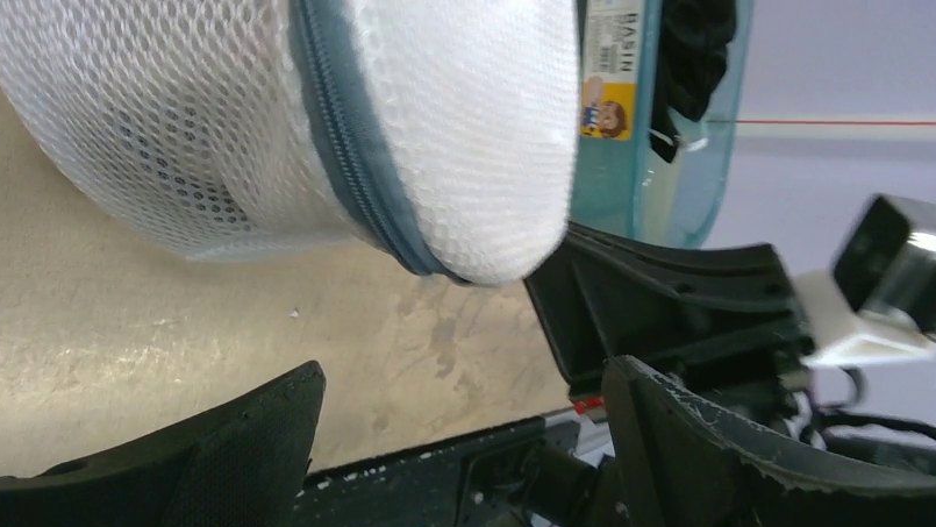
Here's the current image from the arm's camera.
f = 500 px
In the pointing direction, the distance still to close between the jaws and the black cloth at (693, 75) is 15.2 in.
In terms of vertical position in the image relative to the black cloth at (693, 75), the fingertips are further down.
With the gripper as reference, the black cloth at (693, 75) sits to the right.
